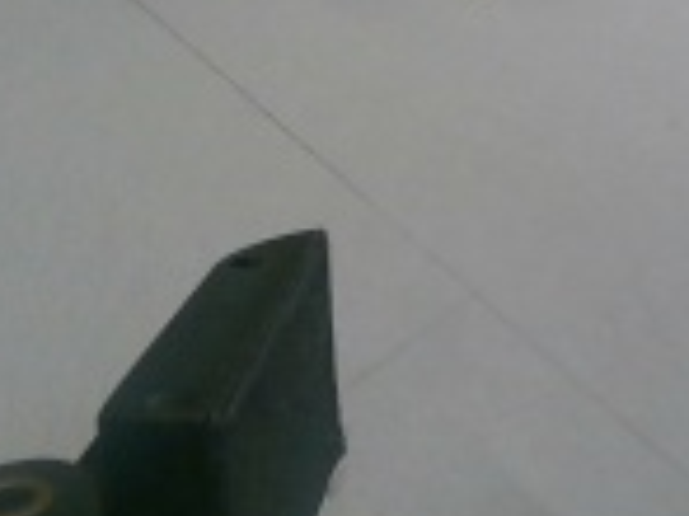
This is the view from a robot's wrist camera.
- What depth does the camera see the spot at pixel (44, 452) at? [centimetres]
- roughly 16.3 centimetres
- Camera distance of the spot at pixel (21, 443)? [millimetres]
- roughly 165 millimetres
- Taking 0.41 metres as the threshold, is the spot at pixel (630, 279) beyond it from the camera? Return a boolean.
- false
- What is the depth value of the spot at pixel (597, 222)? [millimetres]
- roughly 184 millimetres
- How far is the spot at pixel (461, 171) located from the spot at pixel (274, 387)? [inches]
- roughly 4.6 inches
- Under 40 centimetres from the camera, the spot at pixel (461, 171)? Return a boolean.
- true
